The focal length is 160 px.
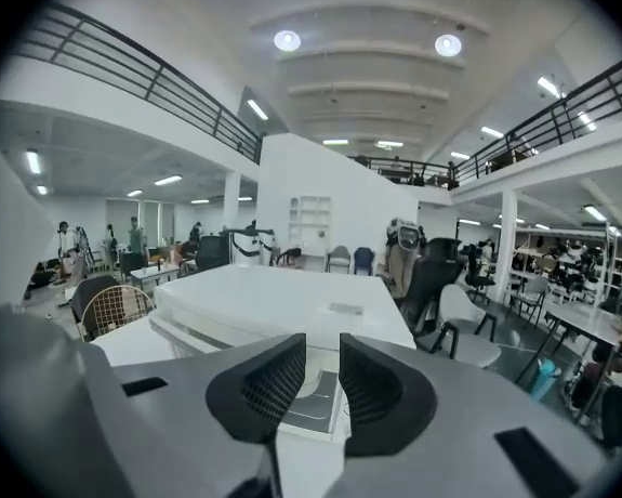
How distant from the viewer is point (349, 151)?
786.1cm

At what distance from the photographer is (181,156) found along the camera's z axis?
2.600 metres

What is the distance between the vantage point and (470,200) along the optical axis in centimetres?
325.7

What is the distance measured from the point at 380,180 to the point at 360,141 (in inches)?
200.84

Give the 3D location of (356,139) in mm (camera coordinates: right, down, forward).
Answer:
(2122, -5331, 6874)

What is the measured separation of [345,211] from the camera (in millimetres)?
3590

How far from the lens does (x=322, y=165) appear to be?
11.711 feet

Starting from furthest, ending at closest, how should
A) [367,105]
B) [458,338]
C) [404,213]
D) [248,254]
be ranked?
1. [367,105]
2. [404,213]
3. [248,254]
4. [458,338]

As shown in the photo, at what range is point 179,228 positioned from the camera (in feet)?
21.811

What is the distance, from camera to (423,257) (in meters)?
0.986

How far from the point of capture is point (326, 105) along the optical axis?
5117mm

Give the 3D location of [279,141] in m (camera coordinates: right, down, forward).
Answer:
(-0.819, -2.727, 3.710)

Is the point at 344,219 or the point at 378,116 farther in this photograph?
the point at 378,116

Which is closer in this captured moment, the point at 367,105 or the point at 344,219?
the point at 344,219

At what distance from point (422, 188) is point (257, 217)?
15.971 feet

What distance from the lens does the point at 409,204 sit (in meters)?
3.381

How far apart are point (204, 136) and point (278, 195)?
6.495 feet

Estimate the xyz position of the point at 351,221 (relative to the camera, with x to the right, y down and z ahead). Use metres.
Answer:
(0.902, -0.630, 3.594)

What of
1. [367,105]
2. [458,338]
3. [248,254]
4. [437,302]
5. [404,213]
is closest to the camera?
[458,338]

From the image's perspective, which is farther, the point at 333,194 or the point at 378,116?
the point at 378,116

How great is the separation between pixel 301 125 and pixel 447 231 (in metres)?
7.497

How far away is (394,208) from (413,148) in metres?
6.107

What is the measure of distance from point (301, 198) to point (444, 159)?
293.46 inches
